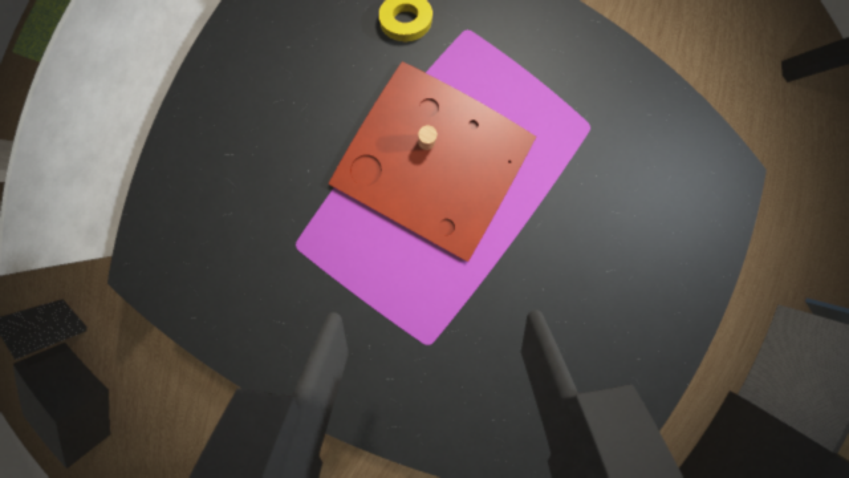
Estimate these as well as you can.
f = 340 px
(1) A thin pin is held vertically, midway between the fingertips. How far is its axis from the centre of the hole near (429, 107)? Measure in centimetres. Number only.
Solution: 16.5
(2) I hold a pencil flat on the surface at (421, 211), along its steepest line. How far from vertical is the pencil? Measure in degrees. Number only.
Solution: 90
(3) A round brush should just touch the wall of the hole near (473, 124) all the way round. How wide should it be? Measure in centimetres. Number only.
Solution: 1.2
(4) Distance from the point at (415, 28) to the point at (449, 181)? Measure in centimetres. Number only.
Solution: 19.3
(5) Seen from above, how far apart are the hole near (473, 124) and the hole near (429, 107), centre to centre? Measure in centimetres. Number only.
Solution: 5.5
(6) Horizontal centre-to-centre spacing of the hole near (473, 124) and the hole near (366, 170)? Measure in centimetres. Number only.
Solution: 13.4
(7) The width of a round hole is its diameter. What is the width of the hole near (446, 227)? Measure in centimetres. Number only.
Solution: 1.9
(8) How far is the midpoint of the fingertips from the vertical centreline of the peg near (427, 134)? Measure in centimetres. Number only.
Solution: 12.3
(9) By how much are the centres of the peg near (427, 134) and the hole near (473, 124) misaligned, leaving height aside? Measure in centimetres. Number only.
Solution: 5.8
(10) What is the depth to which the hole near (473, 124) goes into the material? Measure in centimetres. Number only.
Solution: 0.6
